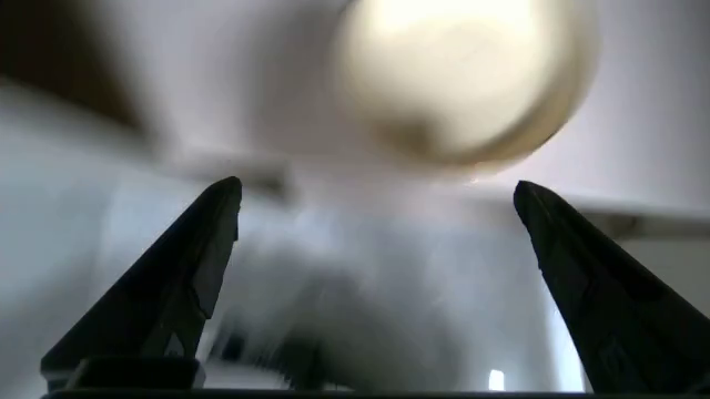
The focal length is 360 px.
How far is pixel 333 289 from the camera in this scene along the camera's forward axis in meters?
0.64

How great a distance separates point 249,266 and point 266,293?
0.06 meters

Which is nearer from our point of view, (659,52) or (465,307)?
(659,52)

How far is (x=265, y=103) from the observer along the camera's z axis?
0.27m

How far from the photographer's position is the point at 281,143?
0.26 meters

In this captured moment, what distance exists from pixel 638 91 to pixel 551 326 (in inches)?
18.38

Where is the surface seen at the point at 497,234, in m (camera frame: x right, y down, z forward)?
(0.239, 0.058, 0.608)

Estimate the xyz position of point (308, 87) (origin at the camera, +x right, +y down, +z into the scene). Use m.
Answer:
(-0.033, -0.082, 0.266)

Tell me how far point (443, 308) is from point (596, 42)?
0.47 metres

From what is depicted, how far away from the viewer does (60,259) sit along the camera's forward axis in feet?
2.14

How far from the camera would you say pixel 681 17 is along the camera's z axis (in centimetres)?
22.7

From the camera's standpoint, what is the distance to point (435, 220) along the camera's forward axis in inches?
20.49

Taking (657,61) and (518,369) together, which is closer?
(657,61)

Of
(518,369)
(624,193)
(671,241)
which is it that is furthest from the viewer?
(518,369)

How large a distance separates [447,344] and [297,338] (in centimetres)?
25.7

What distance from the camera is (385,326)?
0.62m

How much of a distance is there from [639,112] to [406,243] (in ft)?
1.44

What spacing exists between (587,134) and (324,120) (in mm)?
170

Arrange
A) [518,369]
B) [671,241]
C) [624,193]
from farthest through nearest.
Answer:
[518,369]
[671,241]
[624,193]

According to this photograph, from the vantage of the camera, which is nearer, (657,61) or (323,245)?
(657,61)

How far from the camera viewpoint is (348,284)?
64.1cm

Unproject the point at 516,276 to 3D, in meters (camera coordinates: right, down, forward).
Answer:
(0.266, 0.126, 0.596)

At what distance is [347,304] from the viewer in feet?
2.09
